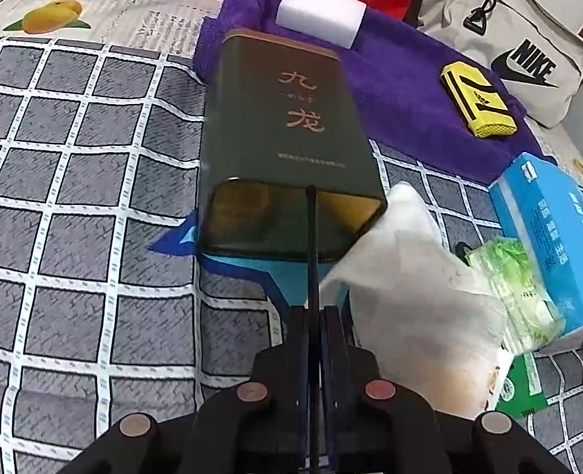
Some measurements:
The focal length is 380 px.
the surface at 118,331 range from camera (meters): 0.15
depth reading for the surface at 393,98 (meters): 0.25
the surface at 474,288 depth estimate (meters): 0.18
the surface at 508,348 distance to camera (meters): 0.19
